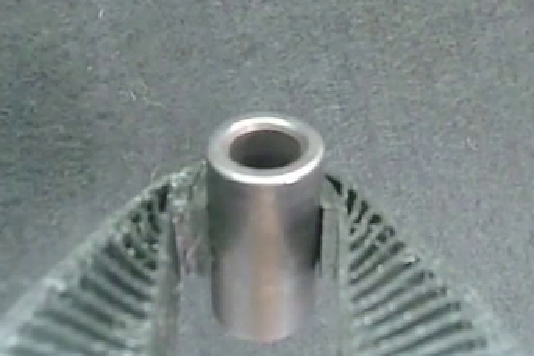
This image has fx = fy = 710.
What is the real-world size of the grey sleeve at its longest?
Answer:
~4.0 cm
the depth at the grey sleeve?
Answer:
~11.7 cm
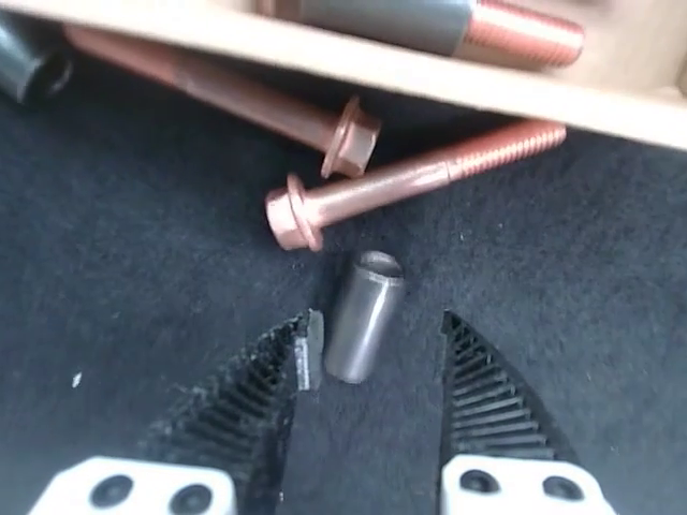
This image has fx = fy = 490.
What is the real-world size of the short grey sleeve at its longest?
Answer:
~4.3 cm
the depth at the short grey sleeve?
Answer:
~14.4 cm
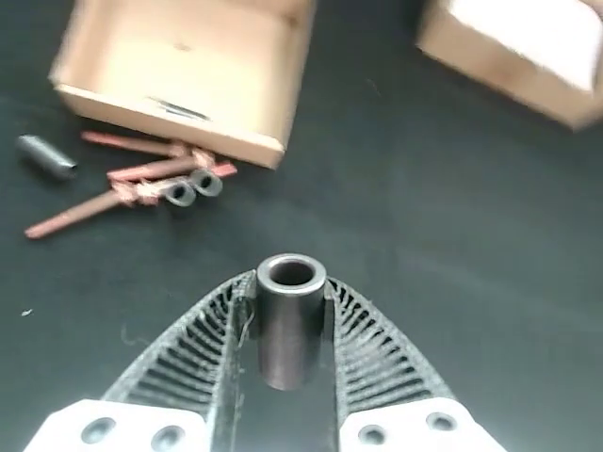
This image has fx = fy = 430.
What is the real-world size of the held sleeve at its longest?
Answer:
~4.2 cm
the depth at the held sleeve?
Answer:
~12.3 cm
